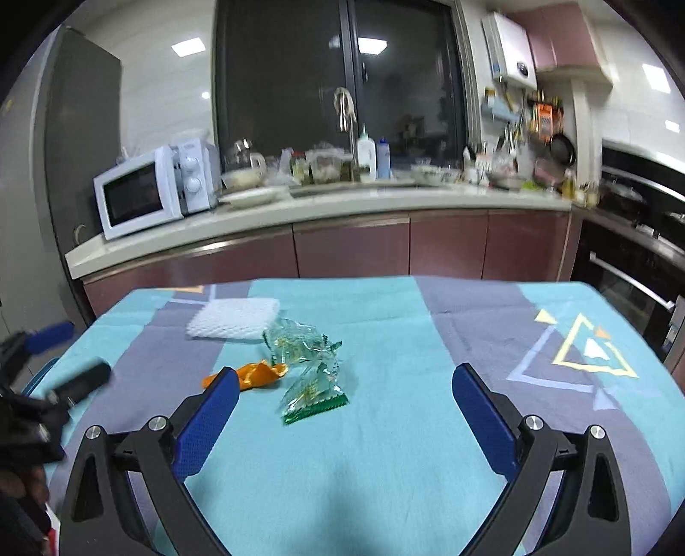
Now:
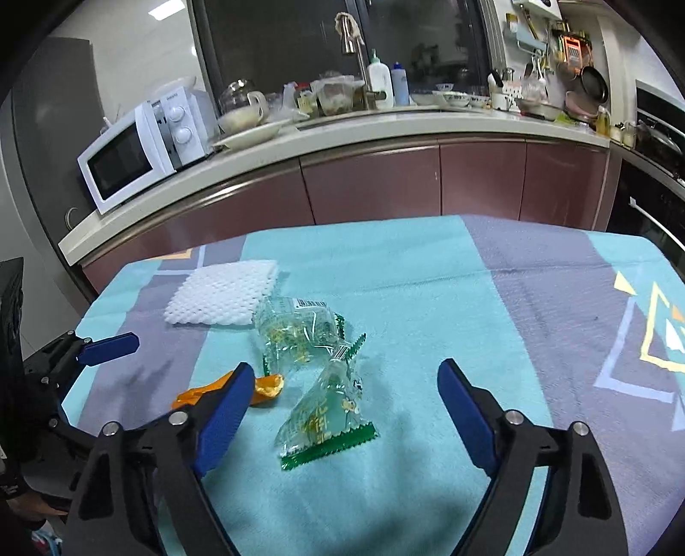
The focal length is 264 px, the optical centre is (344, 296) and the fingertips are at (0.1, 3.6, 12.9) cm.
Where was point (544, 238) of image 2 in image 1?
[479, 289]
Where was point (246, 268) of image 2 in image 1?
[253, 303]
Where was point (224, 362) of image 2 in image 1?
[238, 362]
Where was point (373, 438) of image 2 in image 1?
[345, 403]
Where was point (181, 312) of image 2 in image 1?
[201, 328]
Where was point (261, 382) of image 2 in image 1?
[274, 367]
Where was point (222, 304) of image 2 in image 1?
[238, 324]
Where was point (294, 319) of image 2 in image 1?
[296, 332]
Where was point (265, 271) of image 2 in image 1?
[269, 306]
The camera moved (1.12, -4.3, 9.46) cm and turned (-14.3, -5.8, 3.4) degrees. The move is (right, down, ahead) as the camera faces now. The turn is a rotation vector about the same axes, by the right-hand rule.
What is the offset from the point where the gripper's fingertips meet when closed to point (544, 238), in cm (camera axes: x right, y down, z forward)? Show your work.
In image 1: (479, 289)
Lens distortion: too large to triangulate
Depth by eye ~ 22.2 cm
Right of the camera ~ 21.9 cm
Down from the camera ~ -6.4 cm
From the fingertips = (right, down, depth) - fingertips = (21.9, -6.4, 22.2) - (0.1, 3.6, 12.9) = (21.8, -10.0, 9.3) cm
Between the fingers? no
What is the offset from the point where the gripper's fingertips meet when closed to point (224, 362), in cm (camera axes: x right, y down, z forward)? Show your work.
In image 1: (238, 362)
Lens distortion: large, but it mostly cancels out here
Corrected for the turn = (238, 362) rotated by (14.3, 5.8, -3.4) degrees = (273, 299)
Parallax in y = 299 - 362 = -63 px
Pixels from centre = 299 - 296 = 3 px
Depth = (focal length * move down - pixels from centre * move ahead) / parallax = (264 * (-4.3) - 3 * 9.46) / (-63) = (-1135.2 - 28.38) / (-63) = -1163.58 / (-63) = 18.5 cm
Right of the camera ~ -9.2 cm
Down from the camera ~ 5.1 cm
From the fingertips = (right, down, depth) - fingertips = (-9.2, 5.1, 18.5) - (0.1, 3.6, 12.9) = (-9.3, 1.5, 5.6) cm
Between the fingers? no
